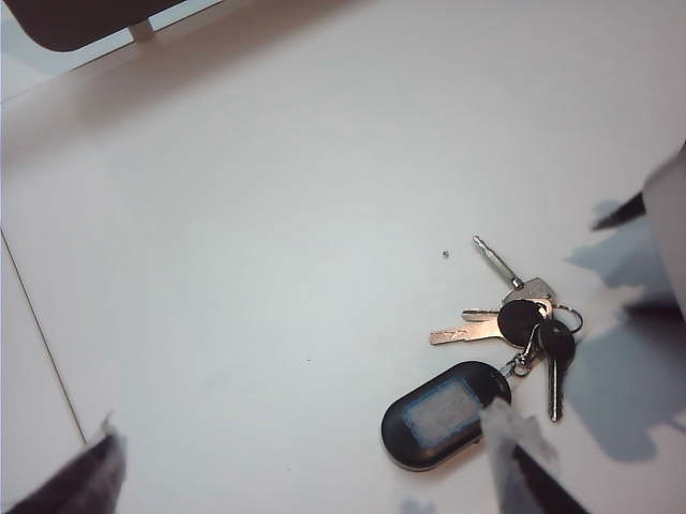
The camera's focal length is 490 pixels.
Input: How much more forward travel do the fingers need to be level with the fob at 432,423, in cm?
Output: 10.5 centimetres
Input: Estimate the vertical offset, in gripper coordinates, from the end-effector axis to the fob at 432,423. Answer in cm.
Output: 10.7 centimetres down
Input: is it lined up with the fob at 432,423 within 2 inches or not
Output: no
